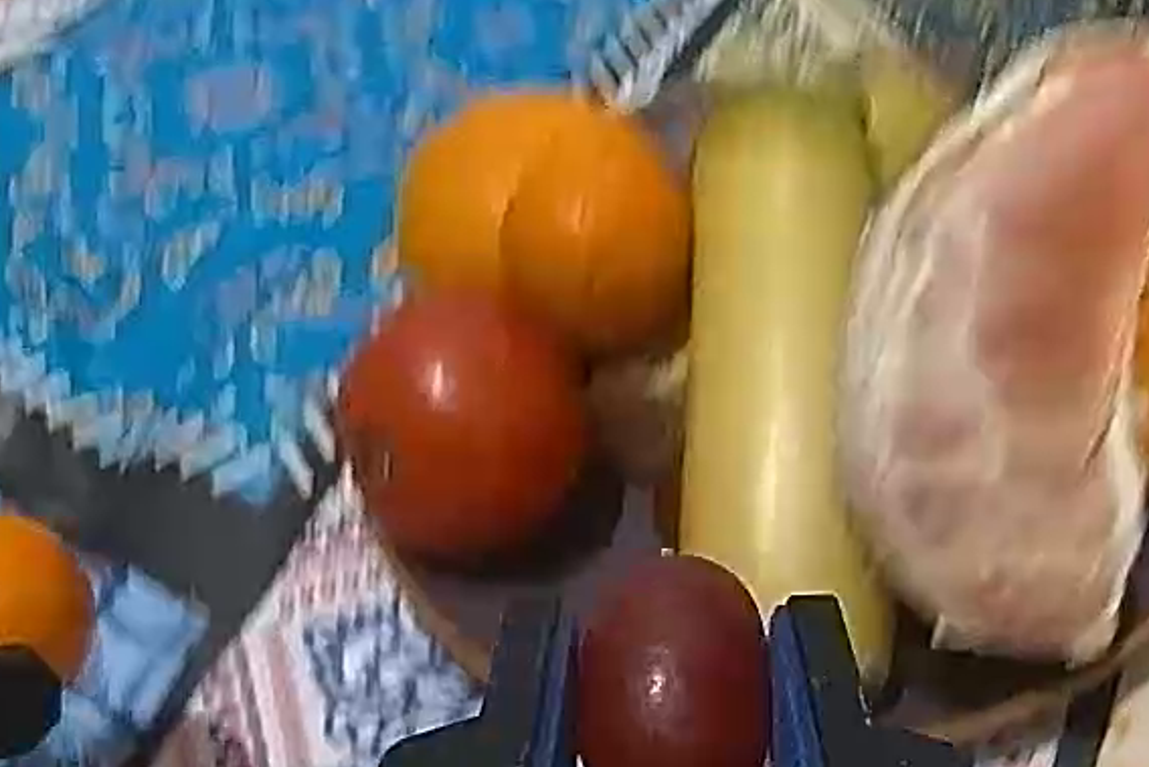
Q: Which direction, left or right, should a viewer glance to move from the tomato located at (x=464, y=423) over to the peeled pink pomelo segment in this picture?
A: Right.
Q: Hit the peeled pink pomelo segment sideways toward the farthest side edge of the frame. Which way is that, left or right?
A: Left.
